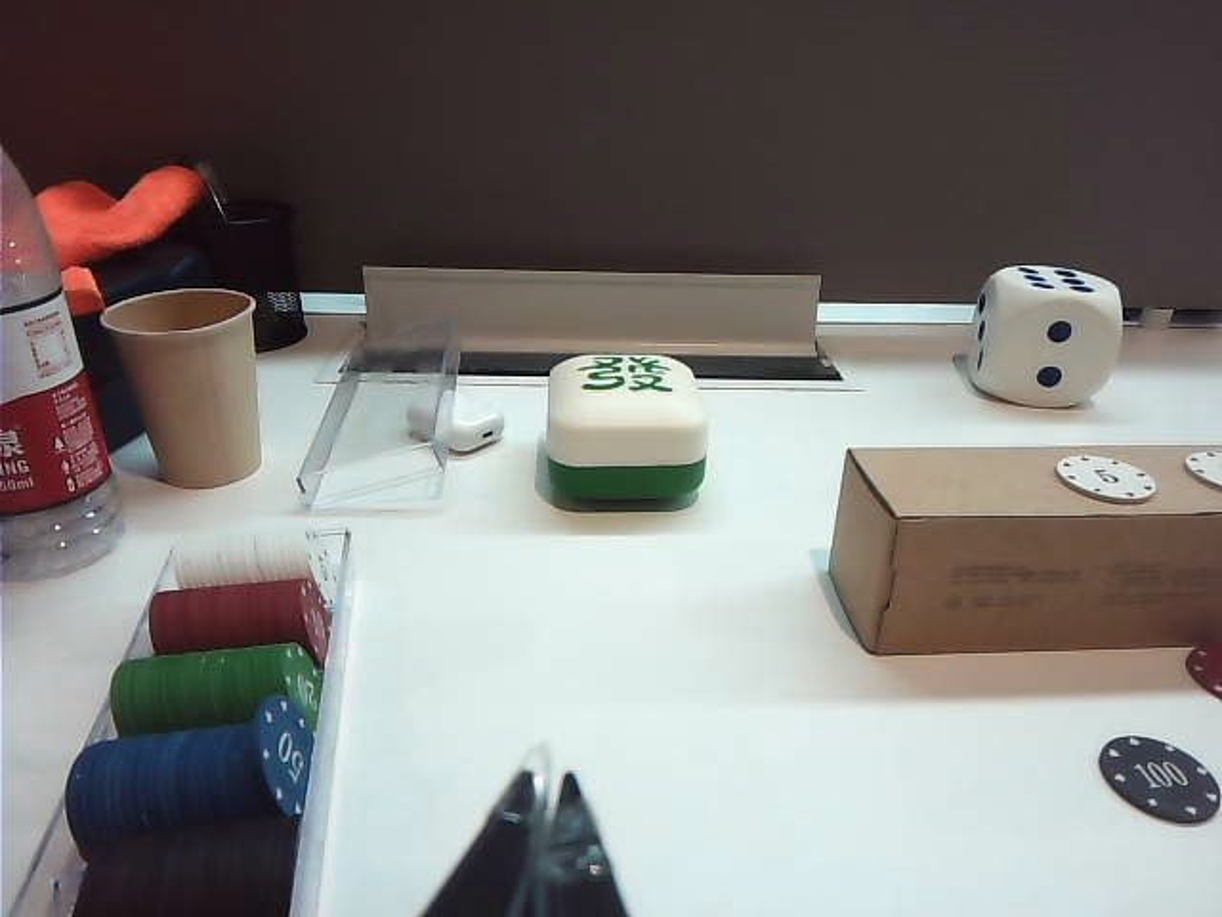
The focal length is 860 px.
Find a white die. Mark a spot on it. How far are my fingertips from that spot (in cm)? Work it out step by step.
Where the fingertips would meet: at (542, 808), depth ≈ 9.5 cm
White die: at (1045, 333), depth ≈ 58.9 cm
Ahead = object depth − fingertip depth = 58.9 − 9.5 = 49.4 cm
Right of the fingertips ≈ 29.2 cm
Down from the fingertips ≈ -12.4 cm
Total distance = √(ahead² + right² + down²) = √(49.4² + 29.2² + (-12.4)²) = 58.7 cm
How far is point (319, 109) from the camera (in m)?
0.67
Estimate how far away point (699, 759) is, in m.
0.31
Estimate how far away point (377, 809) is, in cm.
29.1
